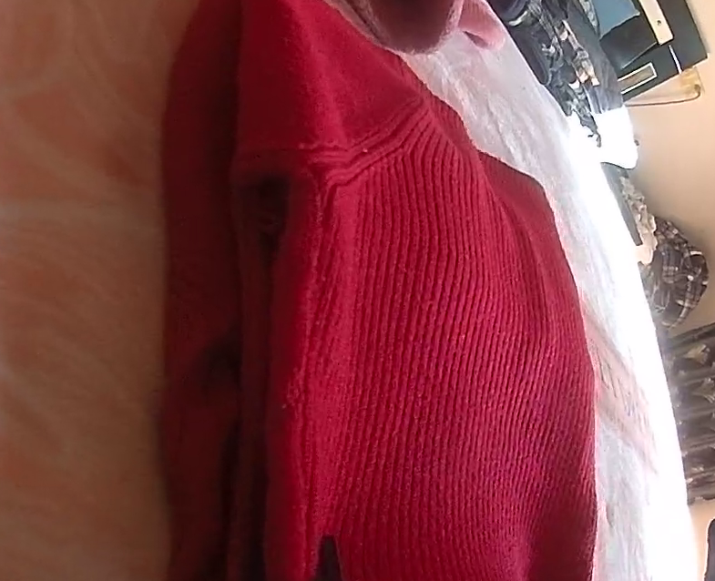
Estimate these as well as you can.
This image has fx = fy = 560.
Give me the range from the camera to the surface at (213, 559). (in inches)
Around 4.0 inches

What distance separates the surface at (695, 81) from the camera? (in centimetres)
Around 171.4 centimetres

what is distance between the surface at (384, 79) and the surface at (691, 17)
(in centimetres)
Around 193.4 centimetres

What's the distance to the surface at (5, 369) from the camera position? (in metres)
Around 0.089 metres

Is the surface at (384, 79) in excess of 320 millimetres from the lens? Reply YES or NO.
NO

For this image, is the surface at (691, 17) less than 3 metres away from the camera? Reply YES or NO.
YES

